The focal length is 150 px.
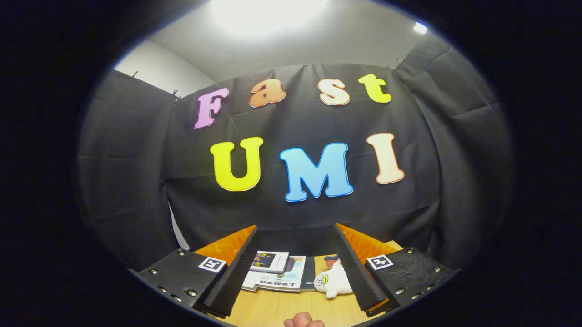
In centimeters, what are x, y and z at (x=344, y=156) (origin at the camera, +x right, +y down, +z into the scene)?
(23.9, -7.2, 71.4)

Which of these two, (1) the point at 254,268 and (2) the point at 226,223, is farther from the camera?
(2) the point at 226,223

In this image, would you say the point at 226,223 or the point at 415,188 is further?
the point at 226,223

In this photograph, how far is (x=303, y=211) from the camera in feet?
2.362

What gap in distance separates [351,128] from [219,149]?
0.762 meters

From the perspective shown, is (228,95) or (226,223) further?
(228,95)

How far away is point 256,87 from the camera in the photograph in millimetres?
841

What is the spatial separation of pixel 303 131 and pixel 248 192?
0.474m

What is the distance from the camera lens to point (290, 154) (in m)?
0.753

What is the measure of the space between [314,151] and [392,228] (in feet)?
2.084

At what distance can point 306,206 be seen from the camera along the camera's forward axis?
720mm

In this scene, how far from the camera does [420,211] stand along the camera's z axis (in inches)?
22.50

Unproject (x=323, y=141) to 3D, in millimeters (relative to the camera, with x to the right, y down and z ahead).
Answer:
(138, -167, 740)

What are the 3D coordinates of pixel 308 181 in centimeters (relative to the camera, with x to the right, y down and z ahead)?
(5.9, 7.0, 72.7)

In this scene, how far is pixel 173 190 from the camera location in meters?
0.799

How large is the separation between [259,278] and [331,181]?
0.591m

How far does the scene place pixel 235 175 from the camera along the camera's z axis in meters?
0.784

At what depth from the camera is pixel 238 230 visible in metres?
0.741

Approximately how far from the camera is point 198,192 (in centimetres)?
78.5

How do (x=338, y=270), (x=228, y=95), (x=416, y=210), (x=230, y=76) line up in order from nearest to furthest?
(x=338, y=270) → (x=416, y=210) → (x=228, y=95) → (x=230, y=76)

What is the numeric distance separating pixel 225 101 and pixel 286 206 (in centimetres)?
89.4

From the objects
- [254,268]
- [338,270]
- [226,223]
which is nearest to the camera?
[338,270]

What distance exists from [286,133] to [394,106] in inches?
26.64
